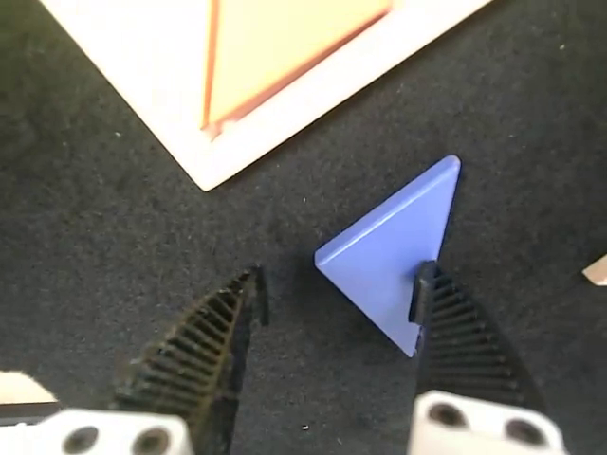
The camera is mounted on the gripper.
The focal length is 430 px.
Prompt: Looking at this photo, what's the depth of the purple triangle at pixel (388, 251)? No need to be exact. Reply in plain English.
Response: Maybe 5 inches.

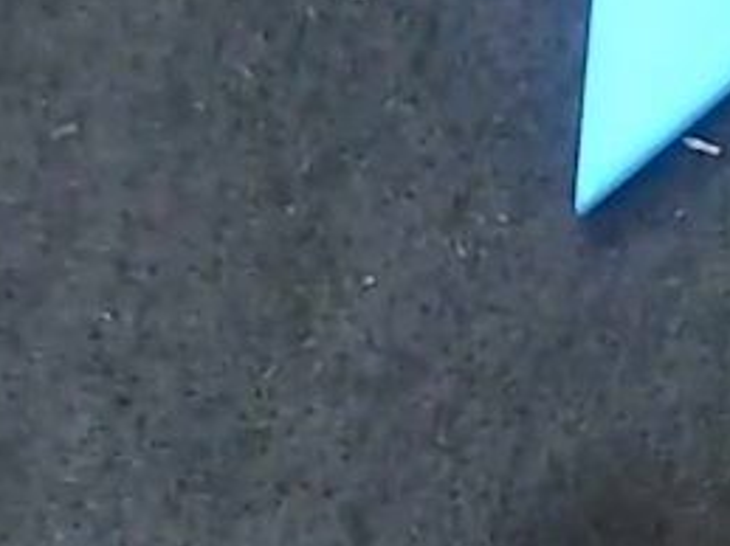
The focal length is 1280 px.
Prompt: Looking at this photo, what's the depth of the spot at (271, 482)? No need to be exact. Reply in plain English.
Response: Maybe 6 inches.

